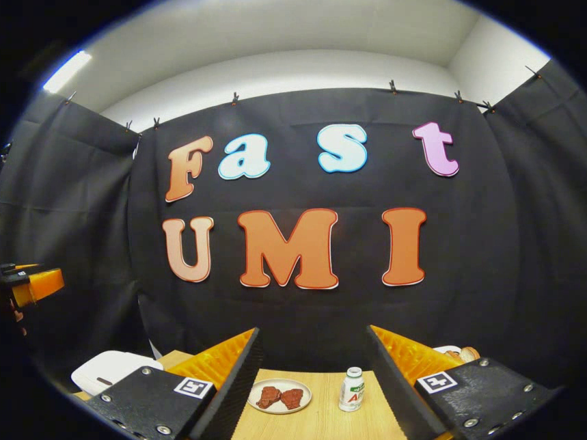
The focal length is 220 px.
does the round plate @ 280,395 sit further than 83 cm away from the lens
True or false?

false

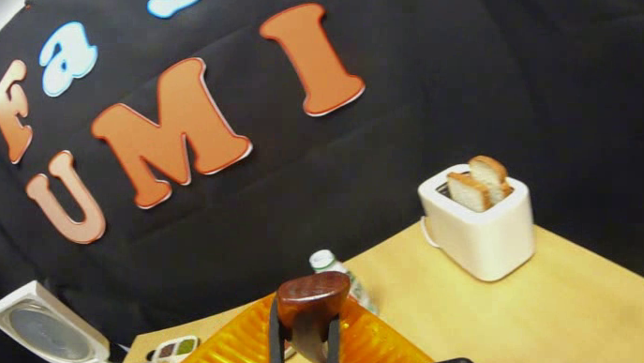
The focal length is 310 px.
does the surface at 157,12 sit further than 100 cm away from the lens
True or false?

false

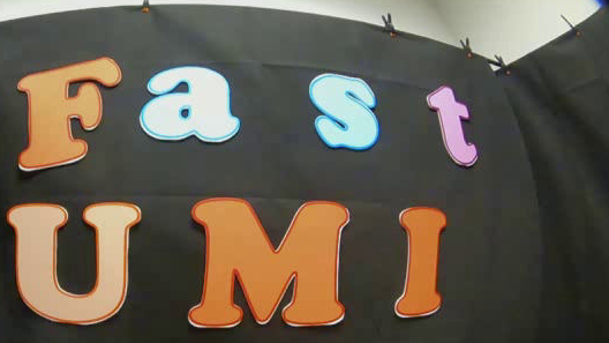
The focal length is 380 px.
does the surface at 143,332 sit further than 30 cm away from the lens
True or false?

true

